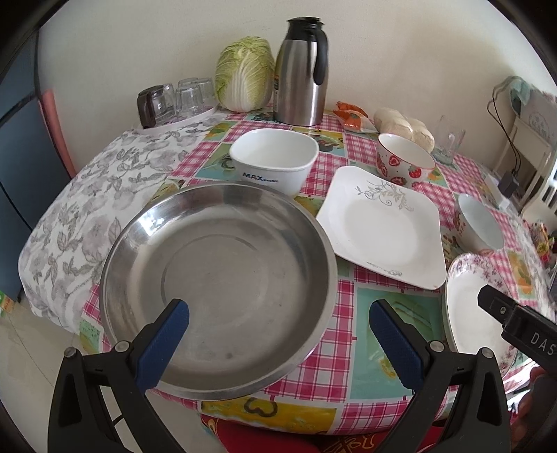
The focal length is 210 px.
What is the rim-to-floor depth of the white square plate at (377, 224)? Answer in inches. 0.9
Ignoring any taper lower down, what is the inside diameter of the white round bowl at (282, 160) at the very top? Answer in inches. 4.2
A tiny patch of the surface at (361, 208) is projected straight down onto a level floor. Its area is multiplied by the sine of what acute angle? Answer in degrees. 87
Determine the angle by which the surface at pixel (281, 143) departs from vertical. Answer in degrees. 14
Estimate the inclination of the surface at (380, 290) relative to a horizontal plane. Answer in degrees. 0
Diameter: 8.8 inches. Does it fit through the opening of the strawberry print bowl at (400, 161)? No.
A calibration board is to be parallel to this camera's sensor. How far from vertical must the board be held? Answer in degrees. 49
